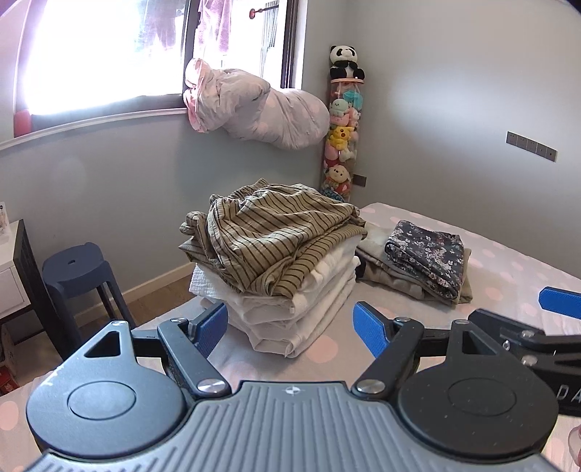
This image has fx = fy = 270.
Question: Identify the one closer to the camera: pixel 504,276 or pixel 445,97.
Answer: Pixel 504,276

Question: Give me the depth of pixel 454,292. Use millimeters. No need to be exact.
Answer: 576 mm

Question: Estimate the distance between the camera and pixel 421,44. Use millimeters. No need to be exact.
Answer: 1436 mm

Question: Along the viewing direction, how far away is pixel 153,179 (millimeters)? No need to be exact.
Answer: 1116 mm

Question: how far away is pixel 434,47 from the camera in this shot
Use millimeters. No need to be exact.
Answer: 1388 mm

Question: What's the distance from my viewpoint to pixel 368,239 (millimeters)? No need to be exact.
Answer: 761 mm

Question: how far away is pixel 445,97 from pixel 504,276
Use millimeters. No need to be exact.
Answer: 1389 mm

